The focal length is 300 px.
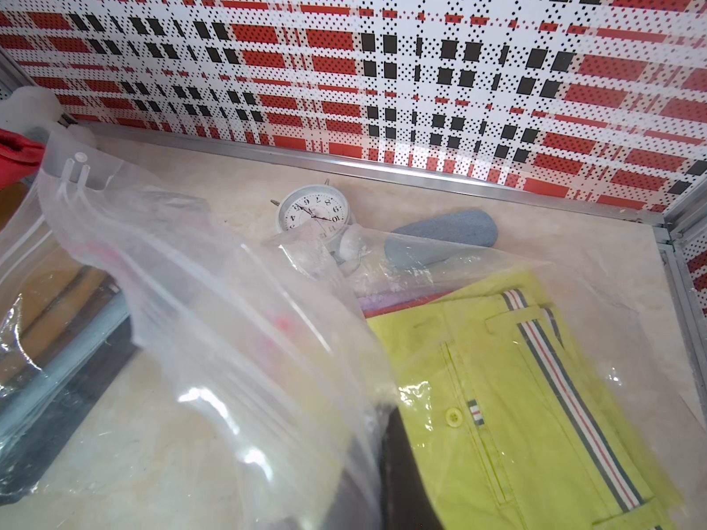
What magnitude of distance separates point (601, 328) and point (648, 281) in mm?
117

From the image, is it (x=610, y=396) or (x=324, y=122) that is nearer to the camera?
(x=610, y=396)

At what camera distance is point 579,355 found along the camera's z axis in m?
0.285

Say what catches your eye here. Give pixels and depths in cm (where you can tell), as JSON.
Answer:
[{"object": "vacuum bag", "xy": [169, 284]}, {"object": "white alarm clock", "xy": [313, 213], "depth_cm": 43.2}, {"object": "yellow-green trousers", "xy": [523, 389], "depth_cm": 27.1}]

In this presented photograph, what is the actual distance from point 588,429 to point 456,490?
0.127m

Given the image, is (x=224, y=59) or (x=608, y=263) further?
(x=224, y=59)

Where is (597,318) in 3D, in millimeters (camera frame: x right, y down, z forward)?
(325, 66, 374)

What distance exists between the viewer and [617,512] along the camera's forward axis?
22.0cm

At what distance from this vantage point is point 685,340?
361mm

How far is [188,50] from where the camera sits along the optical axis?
48.3 cm

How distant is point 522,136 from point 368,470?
50.6cm

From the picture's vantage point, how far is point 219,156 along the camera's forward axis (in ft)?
1.963

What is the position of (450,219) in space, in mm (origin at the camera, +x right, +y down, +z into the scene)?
(155, -67, 459)

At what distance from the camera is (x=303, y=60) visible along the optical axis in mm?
447

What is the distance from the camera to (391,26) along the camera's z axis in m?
0.377

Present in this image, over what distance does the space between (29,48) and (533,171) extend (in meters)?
0.913

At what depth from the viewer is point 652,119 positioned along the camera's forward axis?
0.363 metres

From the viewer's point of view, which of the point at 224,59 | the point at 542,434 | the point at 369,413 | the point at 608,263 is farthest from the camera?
the point at 224,59
